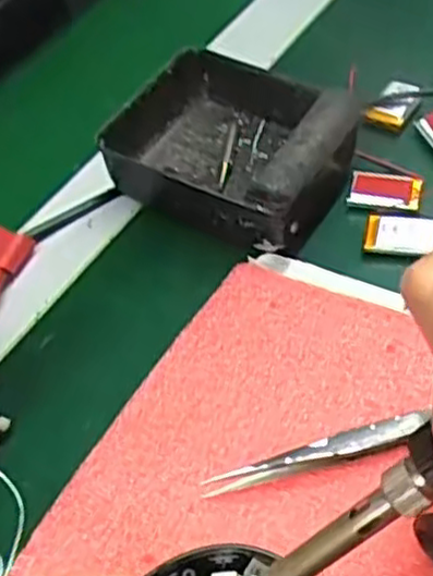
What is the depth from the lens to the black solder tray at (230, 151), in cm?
34.3
